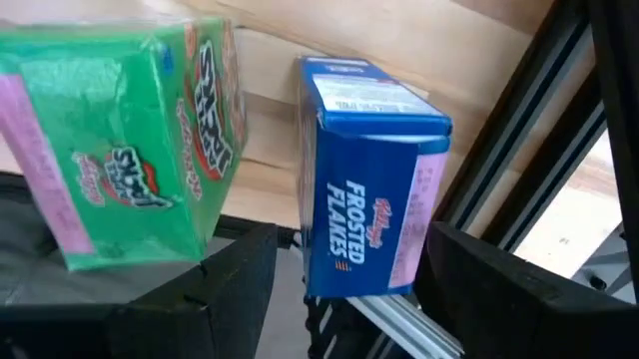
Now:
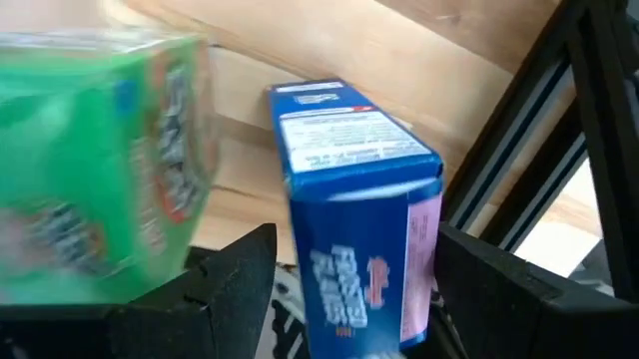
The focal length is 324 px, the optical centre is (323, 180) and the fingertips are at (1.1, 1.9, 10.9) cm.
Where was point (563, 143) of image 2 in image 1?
[584, 108]
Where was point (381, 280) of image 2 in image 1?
[383, 221]
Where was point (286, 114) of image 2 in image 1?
[317, 74]
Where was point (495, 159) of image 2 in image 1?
[513, 124]
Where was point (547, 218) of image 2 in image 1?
[573, 184]
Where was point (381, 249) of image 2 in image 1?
[388, 191]
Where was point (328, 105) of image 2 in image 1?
[355, 74]
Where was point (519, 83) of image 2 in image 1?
[537, 46]
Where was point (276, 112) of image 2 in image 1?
[308, 73]
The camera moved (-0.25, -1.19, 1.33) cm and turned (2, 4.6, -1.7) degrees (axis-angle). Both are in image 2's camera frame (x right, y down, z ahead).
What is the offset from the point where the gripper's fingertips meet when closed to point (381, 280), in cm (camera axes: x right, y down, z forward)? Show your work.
In image 1: (383, 221)
Lens distortion: small
With the camera's turn undone = (383, 221) rotated by (-2, -4.6, 1.7) degrees = (355, 233)
Disparity in y = 233 - 280 = -47 px
Pixels from centre = 233 - 180 = 53 px
Depth = (focal length × move down - pixels from centre × move ahead) / disparity = (324 × (-1.19) - 53 × 1.33) / (-47) = (-385.56 - 70.49) / (-47) = -456.05 / (-47) = 9.7 cm
Right of the camera = (x - centre x) × depth / focal length = (381 - 323) × 9.7 / 324 = 1.7 cm
Down from the camera = (y - centre y) × depth / focal length = (280 - 180) × 9.7 / 324 = 3.0 cm
Offset = (right, down, depth) - fingertips = (1.7, 3.0, 9.7) - (1.1, 1.9, 10.9) = (0.6, 1.1, -1.2) cm
Would closing now pinch that exact spot? yes
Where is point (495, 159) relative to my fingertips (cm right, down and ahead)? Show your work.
In image 1: (513, 124)
Lens distortion: small
With the camera's turn undone = (513, 124) rotated by (-2, -4.6, 1.7) degrees = (480, 143)
Disparity in y = 143 - 159 = -16 px
Pixels from centre = 143 - 180 = -37 px
Depth = (focal length × move down - pixels from centre × move ahead) / disparity = (324 × (-1.19) - (-37) × 1.33) / (-16) = (-385.56 - (-49.21)) / (-16) = -336.35 / (-16) = 21.0 cm
Right of the camera = (x - centre x) × depth / focal length = (495 - 323) × 21.0 / 324 = 11.1 cm
Down from the camera = (y - centre y) × depth / focal length = (159 - 180) × 21.0 / 324 = -1.4 cm
Offset = (right, down, depth) - fingertips = (11.1, -1.4, 21.0) - (1.1, 1.9, 10.9) = (10.0, -3.3, 10.1) cm
Would closing now pinch that exact spot? no
